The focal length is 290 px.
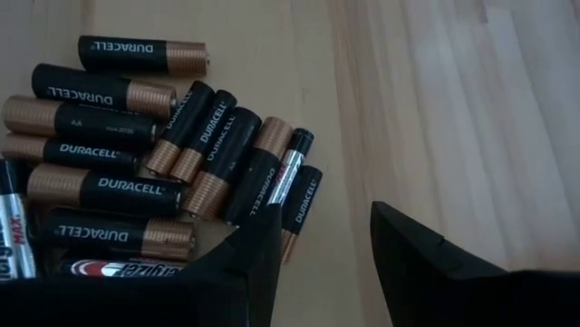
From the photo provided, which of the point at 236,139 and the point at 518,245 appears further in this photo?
the point at 518,245

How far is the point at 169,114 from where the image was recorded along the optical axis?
0.396 feet

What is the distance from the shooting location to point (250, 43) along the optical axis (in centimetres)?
14.7

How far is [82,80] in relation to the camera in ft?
0.368

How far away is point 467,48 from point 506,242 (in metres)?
0.120

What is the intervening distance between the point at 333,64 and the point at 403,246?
0.360ft

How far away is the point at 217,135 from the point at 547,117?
0.210m

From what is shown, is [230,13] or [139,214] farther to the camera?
[230,13]

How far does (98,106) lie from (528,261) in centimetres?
22.3

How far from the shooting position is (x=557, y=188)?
17.8 centimetres

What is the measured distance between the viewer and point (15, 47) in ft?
0.391

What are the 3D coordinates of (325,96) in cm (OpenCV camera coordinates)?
(1.7, -3.5, 15.1)

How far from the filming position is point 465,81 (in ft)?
0.588

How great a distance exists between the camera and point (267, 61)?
0.148 m

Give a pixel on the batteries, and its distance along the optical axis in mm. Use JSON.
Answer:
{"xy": [136, 155], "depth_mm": 116}

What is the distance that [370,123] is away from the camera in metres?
0.154

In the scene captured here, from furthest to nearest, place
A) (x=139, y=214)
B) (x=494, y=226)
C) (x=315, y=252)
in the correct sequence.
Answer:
1. (x=494, y=226)
2. (x=315, y=252)
3. (x=139, y=214)

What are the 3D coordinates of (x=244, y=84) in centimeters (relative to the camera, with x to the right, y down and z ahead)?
(-2.3, -3.8, 14.1)
